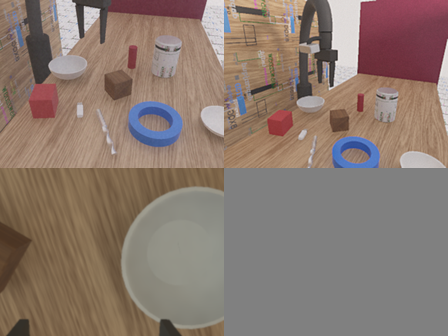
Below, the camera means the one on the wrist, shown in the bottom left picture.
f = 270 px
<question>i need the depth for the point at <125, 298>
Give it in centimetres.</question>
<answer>26 centimetres</answer>
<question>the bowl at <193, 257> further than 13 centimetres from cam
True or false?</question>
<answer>True</answer>
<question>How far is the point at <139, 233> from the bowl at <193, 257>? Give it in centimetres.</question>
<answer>6 centimetres</answer>
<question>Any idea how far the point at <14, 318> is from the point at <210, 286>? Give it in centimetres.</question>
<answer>18 centimetres</answer>
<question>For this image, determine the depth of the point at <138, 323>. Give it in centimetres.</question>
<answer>26 centimetres</answer>
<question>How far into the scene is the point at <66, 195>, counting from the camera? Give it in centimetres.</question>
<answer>24 centimetres</answer>
